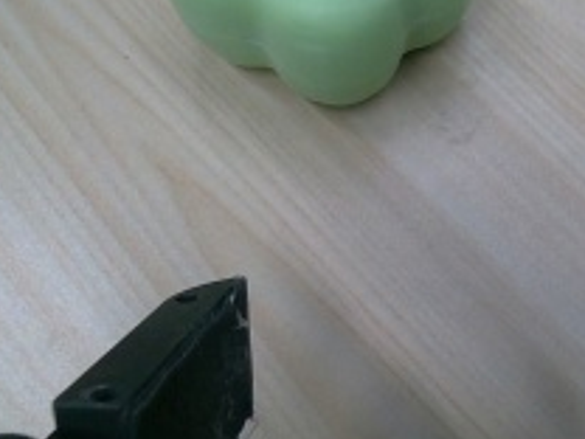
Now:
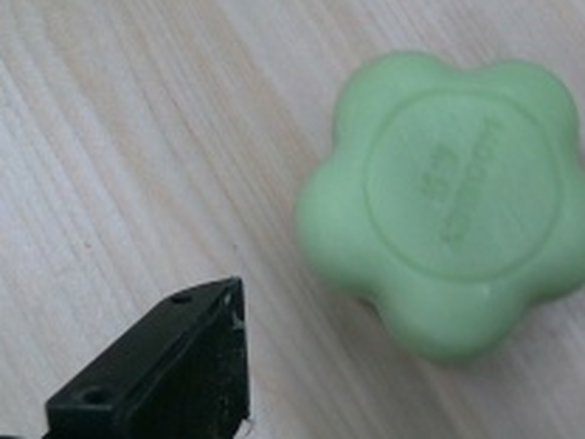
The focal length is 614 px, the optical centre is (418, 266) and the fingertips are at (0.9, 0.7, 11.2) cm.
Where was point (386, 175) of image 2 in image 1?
out of view
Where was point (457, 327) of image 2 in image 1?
[330, 7]
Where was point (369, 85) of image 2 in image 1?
out of view
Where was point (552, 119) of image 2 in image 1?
out of view
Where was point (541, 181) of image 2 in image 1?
out of view
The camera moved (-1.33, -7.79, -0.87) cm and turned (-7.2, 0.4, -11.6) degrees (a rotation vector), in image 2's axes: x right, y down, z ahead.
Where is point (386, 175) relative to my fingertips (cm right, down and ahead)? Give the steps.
Same point in image 1: out of view, so can't triangulate
Estimated depth ~ 11.9 cm
Right of the camera = (x - centre x) * depth / focal length = (386 - 418) * 11.9 / 614 = -0.6 cm
Down from the camera = (y - centre y) * depth / focal length = (175 - 266) * 11.9 / 614 = -1.8 cm
From the fingertips = (right, down, depth) - fingertips = (-0.6, -1.8, 11.9) - (0.9, 0.7, 11.2) = (-1.5, -2.5, 0.7) cm
Would the fingertips close on that exact spot? no
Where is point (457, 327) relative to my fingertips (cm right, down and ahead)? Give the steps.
Same point in image 1: (330, 7)
Lens distortion: small
Corrected for the turn = (330, 7) rotated by (7.2, -0.4, 11.6) degrees = (385, -103)
Shift in y = -103 - 327 = -430 px
Pixels from centre = -103 - 266 = -369 px
Depth = (focal length * move down - pixels from centre * move ahead) / shift = (614 * (-7.79) - (-369) * (-0.87)) / (-430) = (-4783.06 - 321.03) / (-430) = -5104.09 / (-430) = 11.9 cm
Right of the camera = (x - centre x) * depth / focal length = (457 - 418) * 11.9 / 614 = 0.8 cm
Down from the camera = (y - centre y) * depth / focal length = (327 - 266) * 11.9 / 614 = 1.2 cm
From the fingertips = (right, down, depth) - fingertips = (0.8, 1.2, 11.9) - (0.9, 0.7, 11.2) = (-0.1, 0.5, 0.7) cm
Would the fingertips close on that exact spot? yes
